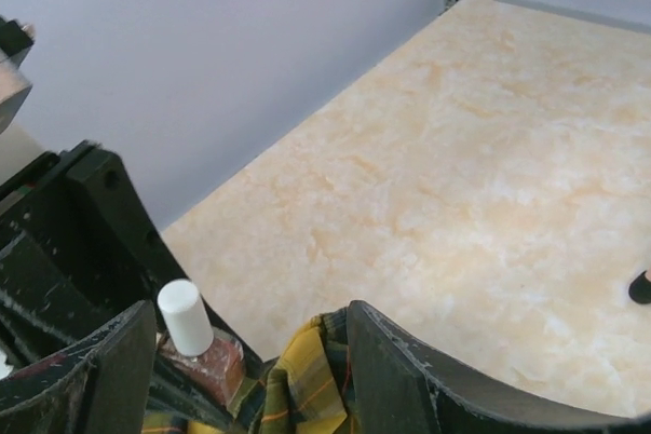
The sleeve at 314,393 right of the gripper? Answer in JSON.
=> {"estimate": true}
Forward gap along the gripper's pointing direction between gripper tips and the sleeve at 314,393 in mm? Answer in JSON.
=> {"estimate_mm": 74}
